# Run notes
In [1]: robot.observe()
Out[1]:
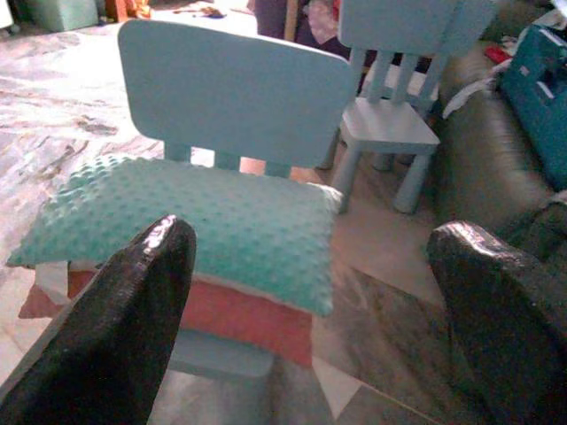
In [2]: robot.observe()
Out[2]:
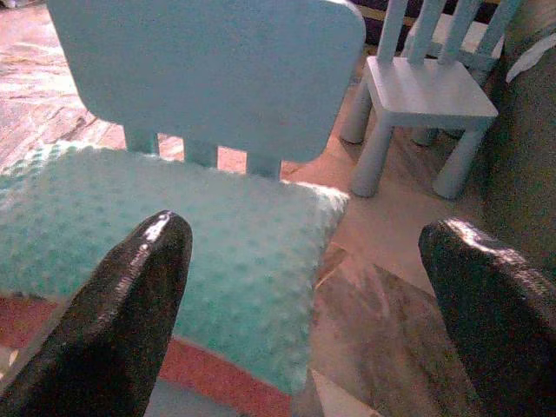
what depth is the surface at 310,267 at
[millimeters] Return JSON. {"result_mm": 354}
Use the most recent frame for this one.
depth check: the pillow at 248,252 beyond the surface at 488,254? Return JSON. {"result": true}
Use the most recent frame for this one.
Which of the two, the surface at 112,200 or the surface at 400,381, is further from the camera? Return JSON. {"result": "surface at 400,381"}
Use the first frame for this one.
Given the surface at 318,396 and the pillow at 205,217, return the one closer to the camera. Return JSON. {"result": "pillow at 205,217"}
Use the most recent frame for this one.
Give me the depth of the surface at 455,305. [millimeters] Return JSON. {"result_mm": 85}
